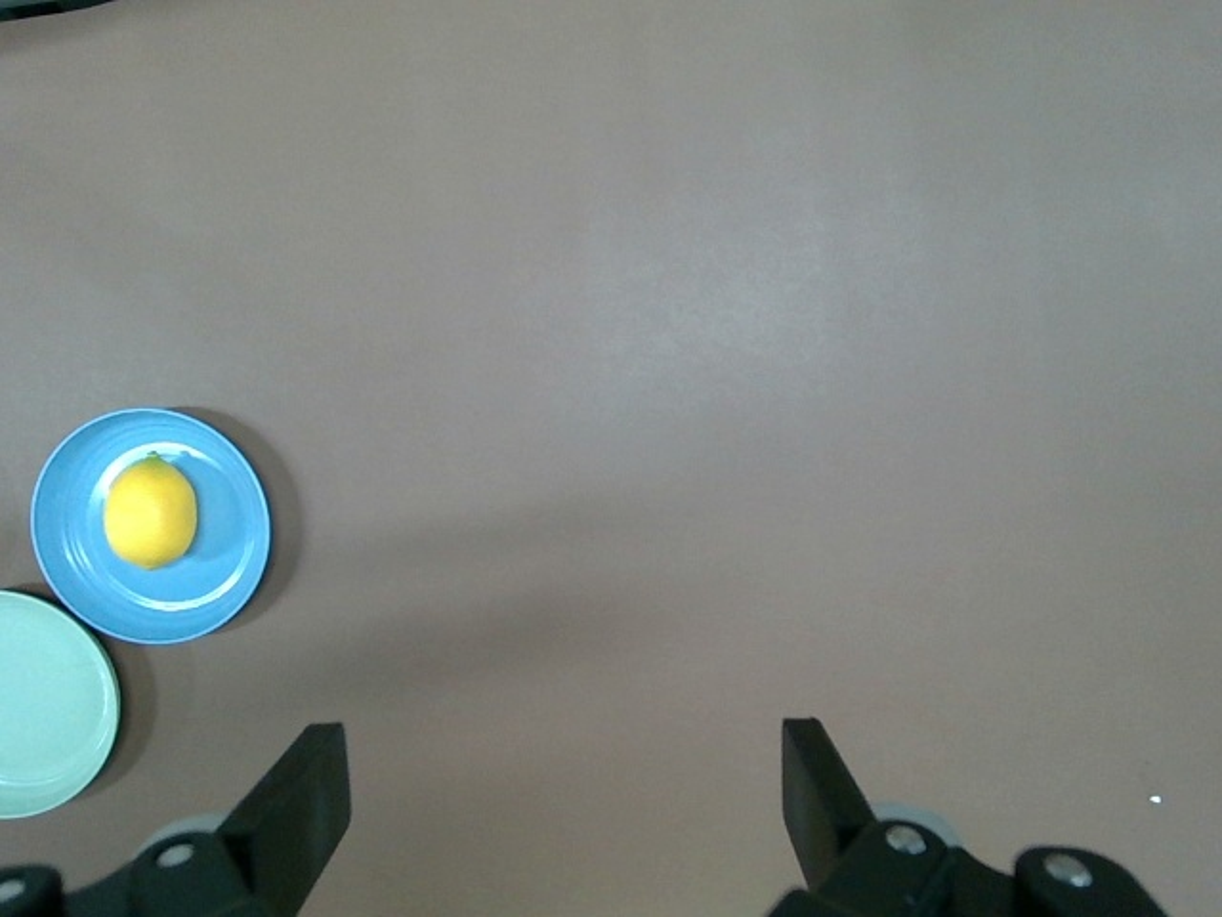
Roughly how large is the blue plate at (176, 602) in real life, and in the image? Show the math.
Real size ≈ 19.6 cm
Edges: (31, 526), (270, 526)
Size in the image = 270 − 31 = 239 px
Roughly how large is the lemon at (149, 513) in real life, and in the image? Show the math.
Real size ≈ 8.0 cm
Edges: (125, 468), (174, 558)
Size in the image = √((174 − 125)² + (558 − 468)²) = 102 px
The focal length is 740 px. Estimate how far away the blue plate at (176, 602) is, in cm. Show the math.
Distance = focal length × real size / size in the image = 740 × 19.6 / 239 = 60.7 cm
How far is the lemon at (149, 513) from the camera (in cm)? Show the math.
Distance = focal length × real size / size in the image = 740 × 8.0 / 102 = 58.0 cm
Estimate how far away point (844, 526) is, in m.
0.626
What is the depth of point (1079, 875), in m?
0.092
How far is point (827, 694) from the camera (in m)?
0.640
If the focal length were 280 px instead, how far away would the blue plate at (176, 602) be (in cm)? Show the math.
Distance = focal length × real size / size in the image = 280 × 19.6 / 239 = 23.0 cm
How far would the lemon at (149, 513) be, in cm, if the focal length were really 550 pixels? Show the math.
Distance = focal length × real size / size in the image = 550 × 8.0 / 102 = 43.1 cm
